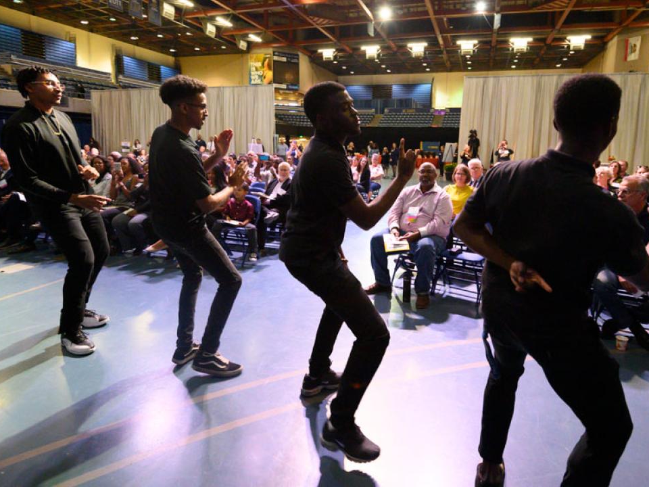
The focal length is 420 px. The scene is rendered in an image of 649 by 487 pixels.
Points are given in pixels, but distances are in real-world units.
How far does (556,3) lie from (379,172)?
26.6ft

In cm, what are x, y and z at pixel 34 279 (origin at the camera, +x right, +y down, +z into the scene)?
(-323, 41, 505)

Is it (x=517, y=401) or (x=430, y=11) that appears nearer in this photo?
(x=517, y=401)

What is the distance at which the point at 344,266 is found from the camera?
2.03 metres

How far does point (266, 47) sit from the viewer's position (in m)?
21.2

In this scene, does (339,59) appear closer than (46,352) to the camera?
No

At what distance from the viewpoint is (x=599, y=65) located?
59.9 feet

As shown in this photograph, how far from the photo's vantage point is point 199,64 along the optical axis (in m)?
24.1

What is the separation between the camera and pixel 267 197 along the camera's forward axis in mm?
6656

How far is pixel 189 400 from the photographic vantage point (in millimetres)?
2574

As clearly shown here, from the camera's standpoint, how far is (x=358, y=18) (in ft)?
51.2

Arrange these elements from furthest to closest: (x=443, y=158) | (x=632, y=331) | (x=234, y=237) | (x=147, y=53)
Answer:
(x=147, y=53), (x=443, y=158), (x=234, y=237), (x=632, y=331)

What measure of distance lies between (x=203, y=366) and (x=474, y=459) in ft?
5.71

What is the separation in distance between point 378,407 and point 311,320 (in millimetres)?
1421

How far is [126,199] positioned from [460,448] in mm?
6283

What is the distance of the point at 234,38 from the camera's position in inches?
772

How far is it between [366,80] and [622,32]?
565 inches

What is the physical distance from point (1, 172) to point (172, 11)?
897 centimetres

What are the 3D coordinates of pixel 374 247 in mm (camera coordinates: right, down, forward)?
(552, 48, 4595)

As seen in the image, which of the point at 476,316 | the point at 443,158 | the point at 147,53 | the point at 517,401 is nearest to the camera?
the point at 517,401

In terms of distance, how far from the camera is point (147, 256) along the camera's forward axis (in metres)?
6.19

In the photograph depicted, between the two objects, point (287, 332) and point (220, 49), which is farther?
point (220, 49)

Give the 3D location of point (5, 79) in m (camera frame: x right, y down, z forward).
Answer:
(-11.98, -6.20, 17.15)
